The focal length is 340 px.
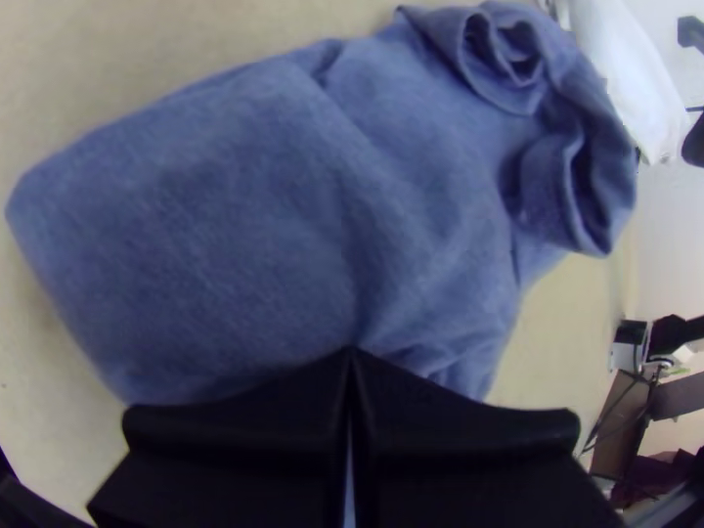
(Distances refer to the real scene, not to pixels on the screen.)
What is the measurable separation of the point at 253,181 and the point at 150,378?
6.9 centimetres

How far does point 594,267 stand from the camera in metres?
0.332

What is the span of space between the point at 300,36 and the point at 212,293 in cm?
12.2

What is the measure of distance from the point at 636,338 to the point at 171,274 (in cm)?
59.3

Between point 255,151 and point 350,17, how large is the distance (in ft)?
0.370

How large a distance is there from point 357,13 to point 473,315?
168mm

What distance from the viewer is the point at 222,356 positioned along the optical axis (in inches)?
3.65

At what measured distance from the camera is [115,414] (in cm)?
9.1

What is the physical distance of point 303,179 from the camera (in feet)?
0.341

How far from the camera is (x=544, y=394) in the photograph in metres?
0.260

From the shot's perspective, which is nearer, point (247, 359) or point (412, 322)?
point (247, 359)

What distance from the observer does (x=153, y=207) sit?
0.275 feet

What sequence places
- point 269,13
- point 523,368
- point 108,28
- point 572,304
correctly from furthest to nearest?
point 572,304 > point 523,368 > point 269,13 > point 108,28

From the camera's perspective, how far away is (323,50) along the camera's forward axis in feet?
0.385

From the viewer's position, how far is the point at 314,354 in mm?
105

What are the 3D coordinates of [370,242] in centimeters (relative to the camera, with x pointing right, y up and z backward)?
(0.6, 0.7, -11.4)

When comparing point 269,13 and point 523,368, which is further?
point 523,368

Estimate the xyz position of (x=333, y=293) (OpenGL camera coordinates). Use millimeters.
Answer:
(-6, -10, -110)

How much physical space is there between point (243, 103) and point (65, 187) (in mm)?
63

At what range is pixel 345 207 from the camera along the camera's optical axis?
11.1 centimetres

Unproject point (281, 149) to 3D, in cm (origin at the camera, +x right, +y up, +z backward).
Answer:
(-2.2, 3.6, -10.0)

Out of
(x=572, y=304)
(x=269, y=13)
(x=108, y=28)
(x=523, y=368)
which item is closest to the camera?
(x=108, y=28)

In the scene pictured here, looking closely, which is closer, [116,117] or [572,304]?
[116,117]
